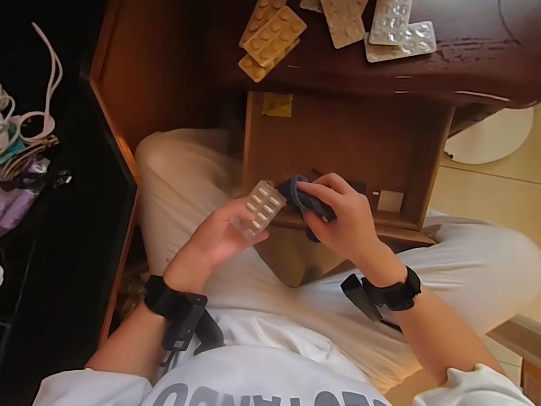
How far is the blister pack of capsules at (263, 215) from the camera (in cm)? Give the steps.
Opposite edges: (277, 189), (241, 232)
Actual span: about 8.1 cm
Apparent span = sqrt((277 - 241)^2 + (232 - 189)^2) = 56 px
Focal length: about 230 px
Depth = focal length * actual span / apparent span = 230 * 8.1 / 56 = 33.3 cm
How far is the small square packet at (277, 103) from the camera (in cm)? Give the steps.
Opposite edges: (262, 105), (292, 105)
Actual span: about 7.1 cm
Apparent span = 292 - 262 = 30 px
Depth = focal length * actual span / apparent span = 230 * 7.1 / 30 = 54.4 cm
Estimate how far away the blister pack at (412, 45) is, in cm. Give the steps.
Opposite edges: (364, 48), (435, 36)
Actual span: about 10.0 cm
Apparent span = sqrt((435 - 364)^2 + (48 - 36)^2) = 72 px
Depth = focal length * actual span / apparent span = 230 * 10.0 / 72 = 31.9 cm
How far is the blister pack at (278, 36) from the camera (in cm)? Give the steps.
Opposite edges: (252, 58), (297, 15)
Actual span: about 9.2 cm
Apparent span = sqrt((297 - 252)^2 + (58 - 15)^2) = 62 px
Depth = focal length * actual span / apparent span = 230 * 9.2 / 62 = 34.1 cm
